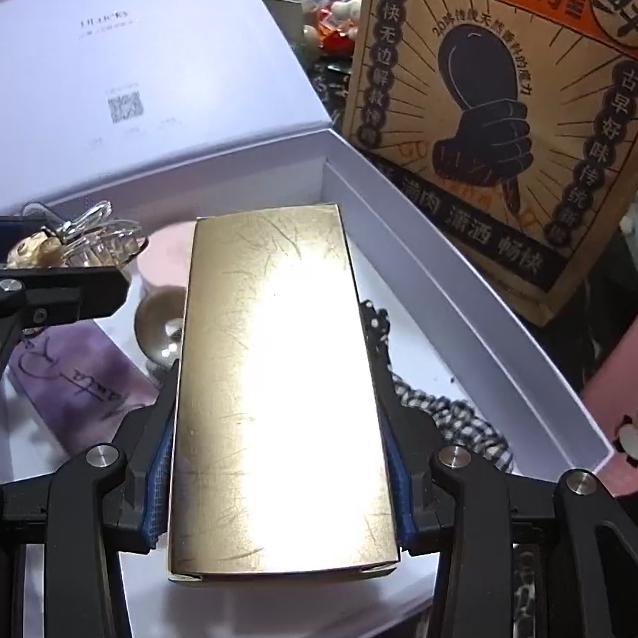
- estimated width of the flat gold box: 4 centimetres
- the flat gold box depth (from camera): 9 centimetres
